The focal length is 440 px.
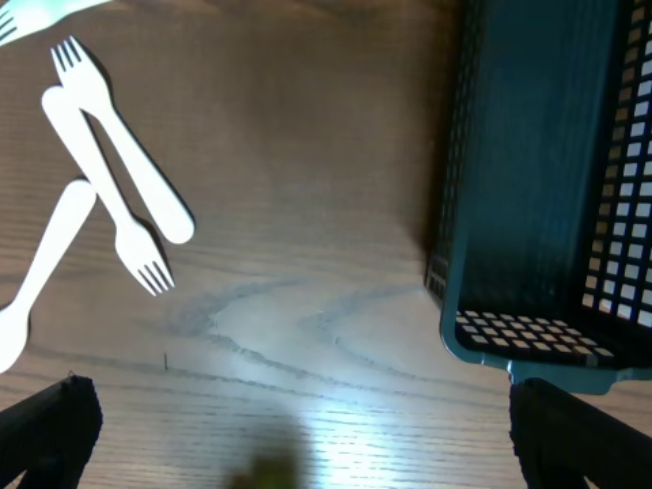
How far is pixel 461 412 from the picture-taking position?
13.09 inches

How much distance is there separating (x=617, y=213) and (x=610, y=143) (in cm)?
5.0

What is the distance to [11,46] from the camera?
289 millimetres

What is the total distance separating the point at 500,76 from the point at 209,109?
20.1 cm

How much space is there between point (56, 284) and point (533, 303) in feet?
1.128

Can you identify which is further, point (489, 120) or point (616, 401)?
point (616, 401)

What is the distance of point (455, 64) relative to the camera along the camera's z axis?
1.008ft

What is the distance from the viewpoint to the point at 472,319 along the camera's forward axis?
296mm

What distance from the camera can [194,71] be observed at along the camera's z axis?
0.298 metres

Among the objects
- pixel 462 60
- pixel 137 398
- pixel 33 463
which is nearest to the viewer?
pixel 33 463

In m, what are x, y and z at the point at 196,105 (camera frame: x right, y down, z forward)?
(-0.090, -0.097, 0.300)

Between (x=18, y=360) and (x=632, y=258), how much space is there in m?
0.419

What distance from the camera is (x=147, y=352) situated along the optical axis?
315 mm

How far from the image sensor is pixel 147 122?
299mm

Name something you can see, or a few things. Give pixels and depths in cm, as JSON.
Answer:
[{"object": "white spoon", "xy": [30, 287], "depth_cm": 30.5}, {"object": "black basket", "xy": [567, 178], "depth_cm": 31.7}]

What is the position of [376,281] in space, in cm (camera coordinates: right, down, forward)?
(3.6, 2.7, 31.9)

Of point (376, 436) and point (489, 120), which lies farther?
point (376, 436)

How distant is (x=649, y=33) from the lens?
0.281 m
